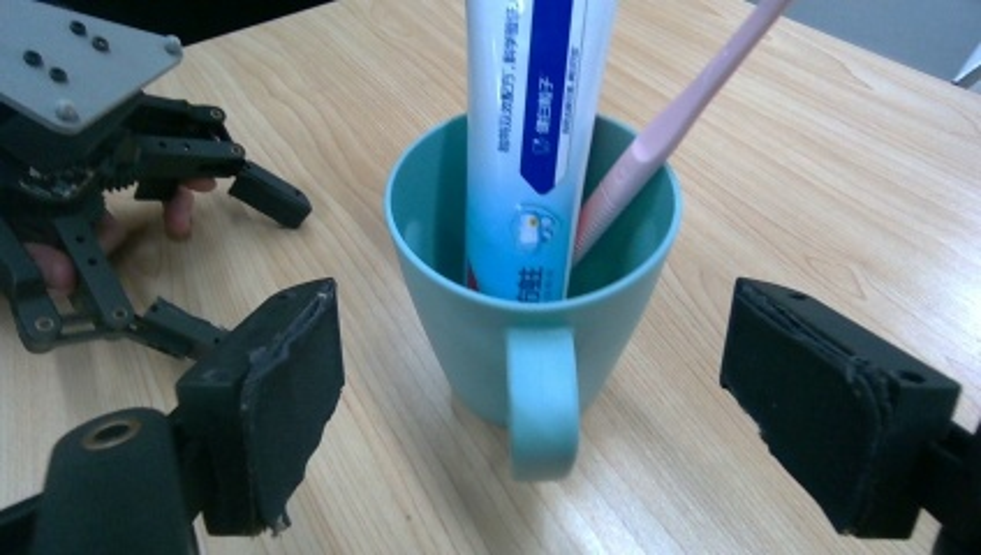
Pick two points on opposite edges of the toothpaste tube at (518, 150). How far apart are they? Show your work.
Actual size ≈ 3.5 cm
Opposite edges: (469, 150), (587, 151)
Size in the image = √((587 − 469)² + (151 − 150)²) = 118 px
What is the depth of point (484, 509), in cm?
18.7
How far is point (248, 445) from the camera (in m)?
0.063
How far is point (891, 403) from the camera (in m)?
0.062
